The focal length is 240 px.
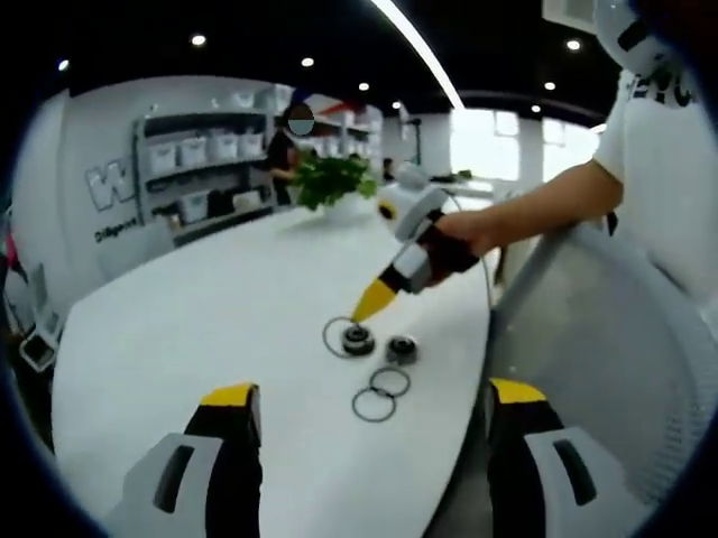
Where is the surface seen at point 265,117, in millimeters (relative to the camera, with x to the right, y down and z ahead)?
(-1107, -1731, 2005)

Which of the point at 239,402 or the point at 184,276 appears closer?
the point at 239,402

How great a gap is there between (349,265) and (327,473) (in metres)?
0.450

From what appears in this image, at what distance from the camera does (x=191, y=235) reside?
2080mm

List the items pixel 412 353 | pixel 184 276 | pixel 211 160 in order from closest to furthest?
pixel 412 353, pixel 184 276, pixel 211 160

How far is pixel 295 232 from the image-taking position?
2.873ft

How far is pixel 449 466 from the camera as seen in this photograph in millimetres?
147

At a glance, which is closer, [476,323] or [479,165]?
[476,323]

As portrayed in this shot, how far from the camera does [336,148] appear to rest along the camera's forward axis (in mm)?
3367

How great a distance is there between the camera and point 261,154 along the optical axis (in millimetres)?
2164

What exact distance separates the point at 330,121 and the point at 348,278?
3.299 metres

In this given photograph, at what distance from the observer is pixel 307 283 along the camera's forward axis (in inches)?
18.81

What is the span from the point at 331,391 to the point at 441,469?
14.1 centimetres

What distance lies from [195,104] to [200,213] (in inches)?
44.33

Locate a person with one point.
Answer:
(279, 150)

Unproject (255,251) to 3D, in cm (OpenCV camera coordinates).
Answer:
(-35.1, -7.6, 69.1)

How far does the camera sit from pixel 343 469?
153 mm

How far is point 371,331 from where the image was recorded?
1.090ft
